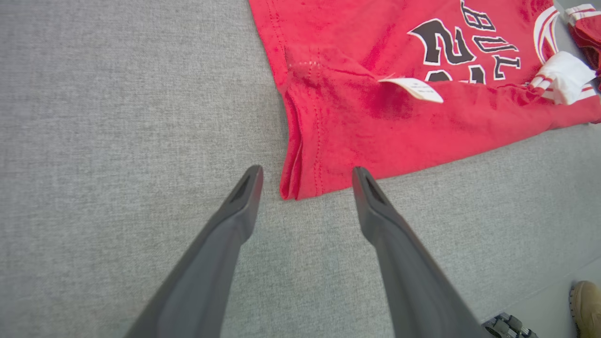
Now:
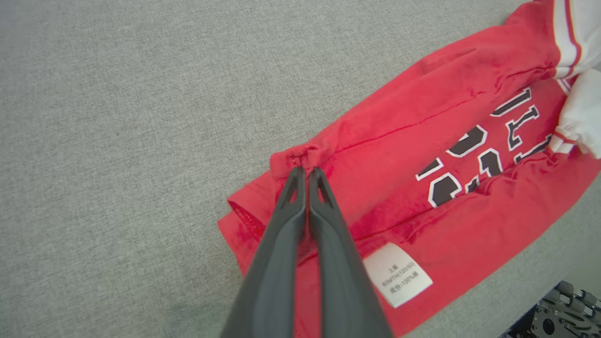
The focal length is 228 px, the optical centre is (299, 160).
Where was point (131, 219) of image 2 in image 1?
[169, 92]
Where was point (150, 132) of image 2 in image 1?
[210, 21]
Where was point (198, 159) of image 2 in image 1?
[251, 62]
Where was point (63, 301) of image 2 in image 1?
[67, 148]
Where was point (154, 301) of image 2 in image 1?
[169, 178]
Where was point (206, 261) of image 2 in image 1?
[234, 157]
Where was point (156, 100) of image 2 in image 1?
out of view
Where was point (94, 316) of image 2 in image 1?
[98, 173]
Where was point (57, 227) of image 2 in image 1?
[86, 73]
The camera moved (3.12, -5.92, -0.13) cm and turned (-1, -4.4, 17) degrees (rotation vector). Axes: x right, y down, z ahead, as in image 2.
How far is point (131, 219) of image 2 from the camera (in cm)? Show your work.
In image 1: (169, 92)
Lens distortion: small
With the camera's turn undone = (169, 92) rotated by (1, 4.4, -17) degrees = (177, 128)
Parallax in y = 128 − 219 = -91 px
Pixels from centre = 128 − 160 = -32 px
Depth = (focal length × move down − pixels from centre × move ahead) ÷ parallax = (228 × (-5.92) − (-32) × (-0.13)) ÷ (-91) = (-1349.76 − 4.16) ÷ (-91) = -1353.92 ÷ (-91) = 14.9 cm
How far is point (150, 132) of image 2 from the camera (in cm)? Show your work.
In image 1: (210, 21)
Lens distortion: small
With the camera's turn undone = (210, 21) rotated by (1, 4.4, -17) degrees = (193, 49)
Parallax in y = 49 − 132 = -83 px
Pixels from centre = 49 − 160 = -111 px
Depth = (focal length × move down − pixels from centre × move ahead) ÷ parallax = (228 × (-5.92) − (-111) × (-0.13)) ÷ (-83) = (-1349.76 − 14.43) ÷ (-83) = -1364.19 ÷ (-83) = 16.4 cm
